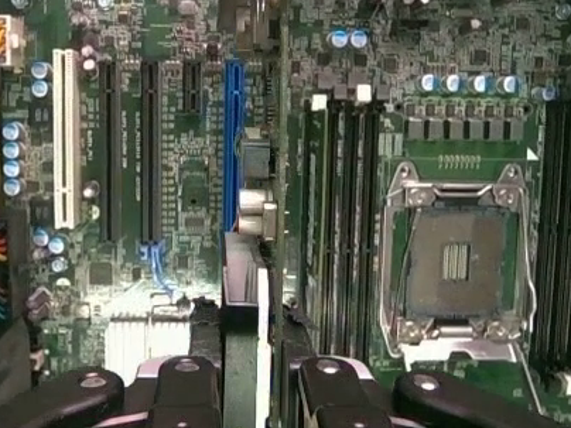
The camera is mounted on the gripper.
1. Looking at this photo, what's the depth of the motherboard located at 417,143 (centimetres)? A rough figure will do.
Approximately 28 cm.
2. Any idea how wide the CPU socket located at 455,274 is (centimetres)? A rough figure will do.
Approximately 8 cm.
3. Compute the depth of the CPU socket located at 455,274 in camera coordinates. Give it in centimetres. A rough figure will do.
Approximately 29 cm.
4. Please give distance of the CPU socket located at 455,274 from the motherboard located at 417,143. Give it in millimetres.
Approximately 72 mm.
